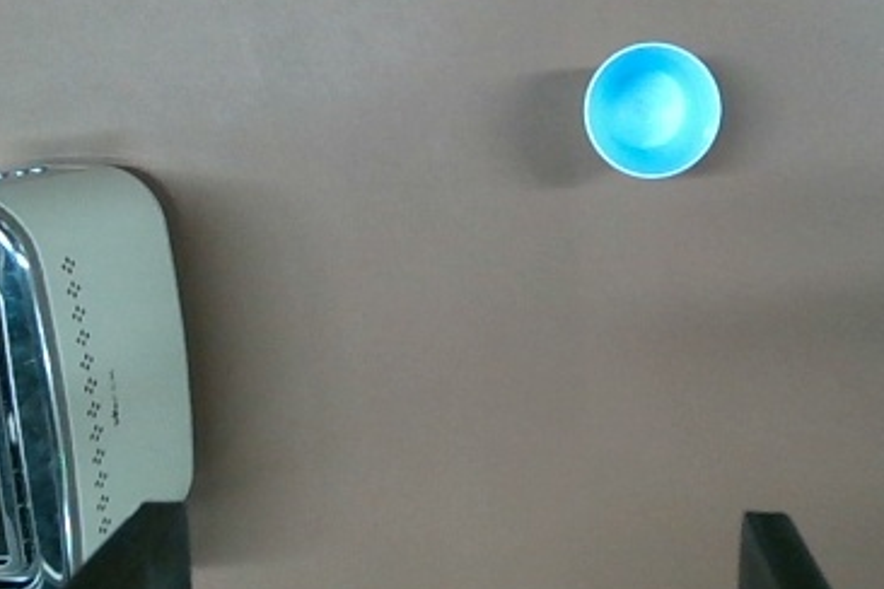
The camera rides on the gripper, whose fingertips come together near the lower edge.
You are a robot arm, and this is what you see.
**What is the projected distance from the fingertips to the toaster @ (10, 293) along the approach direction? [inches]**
approximately 11.8 in

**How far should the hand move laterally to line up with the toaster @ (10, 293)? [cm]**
left 24.6 cm

